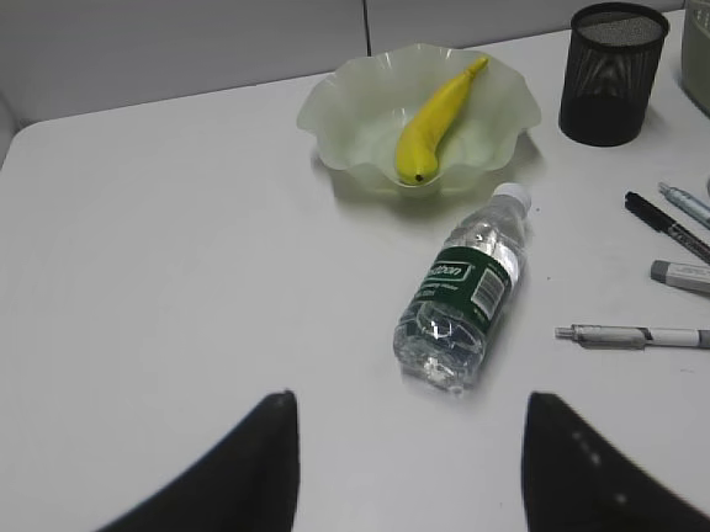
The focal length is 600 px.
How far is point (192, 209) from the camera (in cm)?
54.5
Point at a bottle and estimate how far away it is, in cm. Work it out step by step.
Location: (441, 331)
Edges: (431, 265), (507, 298)
Size in pixels = sqrt((507 - 431)**2 + (298 - 265)**2) = 83 px
Physical size ~ 5.5 cm
Distance from the camera = focal length * physical size / size in pixels = 600 * 5.5 / 83 = 39.8 cm
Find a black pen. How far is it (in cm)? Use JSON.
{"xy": [661, 222], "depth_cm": 48.5}
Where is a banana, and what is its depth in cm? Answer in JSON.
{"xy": [420, 138], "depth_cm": 51.1}
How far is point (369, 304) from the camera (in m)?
0.456
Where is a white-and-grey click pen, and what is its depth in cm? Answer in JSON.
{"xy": [589, 335], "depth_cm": 41.7}
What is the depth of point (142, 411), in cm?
40.5
